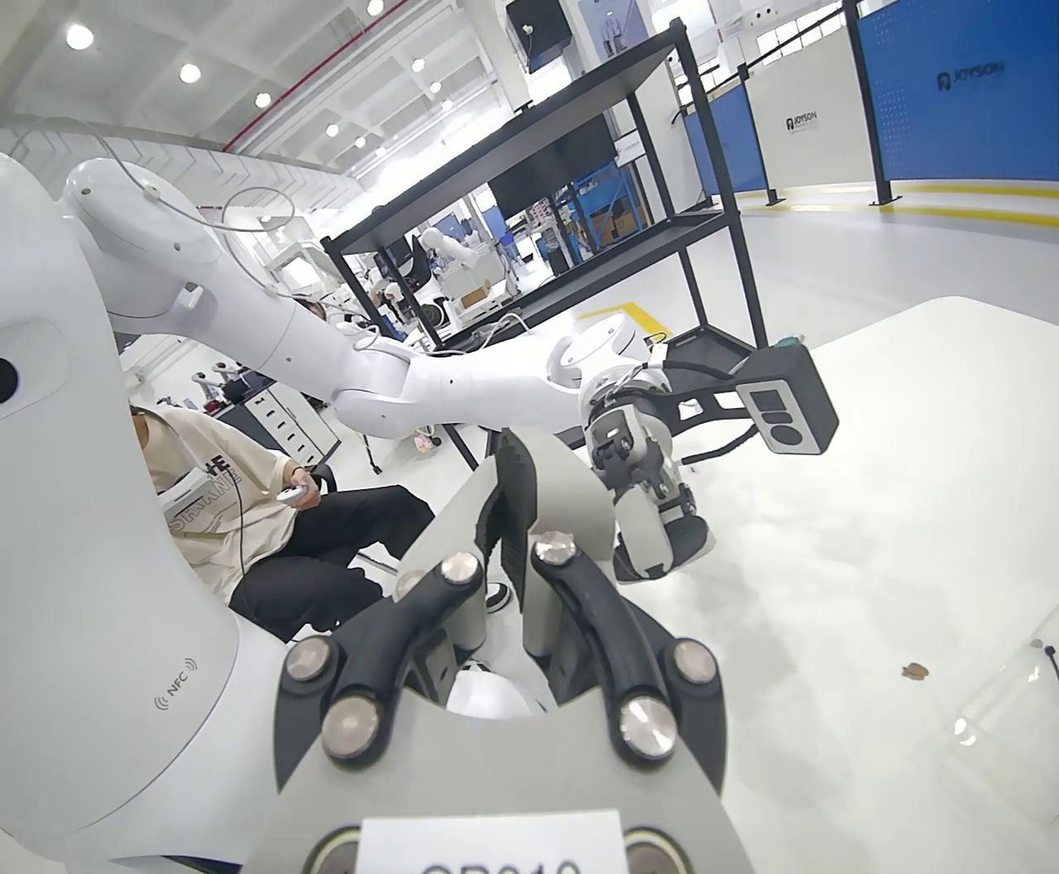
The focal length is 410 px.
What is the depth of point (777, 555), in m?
0.33
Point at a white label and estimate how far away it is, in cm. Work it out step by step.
Location: (549, 842)
Endpoints: (360, 842), (623, 842)
Apparent span = 623 - 360 = 263 px
Real span ~ 3.2 cm
Distance from the camera = focal length * real span / apparent span = 410 * 3.2 / 263 = 5.0 cm
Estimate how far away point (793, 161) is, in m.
1.98
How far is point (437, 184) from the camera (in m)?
0.71
